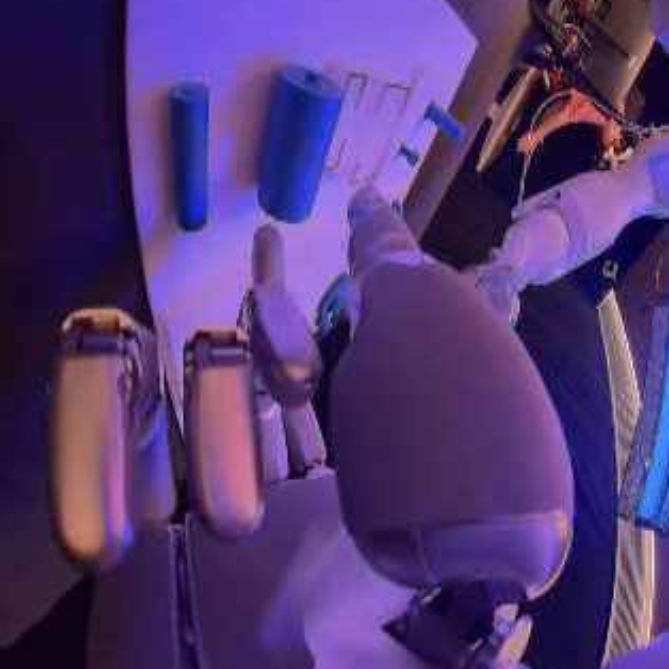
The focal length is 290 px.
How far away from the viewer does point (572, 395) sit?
61.11 inches

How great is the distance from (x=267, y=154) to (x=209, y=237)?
0.049 meters

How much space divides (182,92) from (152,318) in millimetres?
103

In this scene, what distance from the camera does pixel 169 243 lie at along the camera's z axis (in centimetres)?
12.5

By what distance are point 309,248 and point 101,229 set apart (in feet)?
0.605

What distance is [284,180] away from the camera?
0.430 ft

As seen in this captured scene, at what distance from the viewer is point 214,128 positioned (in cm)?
10.6

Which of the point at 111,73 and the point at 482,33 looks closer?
the point at 111,73

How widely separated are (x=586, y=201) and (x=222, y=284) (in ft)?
1.634

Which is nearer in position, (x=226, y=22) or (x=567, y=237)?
(x=226, y=22)

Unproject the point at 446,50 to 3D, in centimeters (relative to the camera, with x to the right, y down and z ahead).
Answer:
(11.4, -22.6, 21.7)

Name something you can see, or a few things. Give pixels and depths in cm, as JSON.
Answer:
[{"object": "cylinders", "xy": [297, 137], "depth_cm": 11.6}]

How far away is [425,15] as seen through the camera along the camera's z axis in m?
0.158

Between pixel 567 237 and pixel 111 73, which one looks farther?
pixel 567 237

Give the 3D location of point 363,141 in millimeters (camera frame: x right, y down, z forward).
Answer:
(21, -110, 185)

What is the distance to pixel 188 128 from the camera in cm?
8.4

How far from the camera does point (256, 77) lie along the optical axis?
10.5 centimetres

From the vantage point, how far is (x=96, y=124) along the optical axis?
67 millimetres
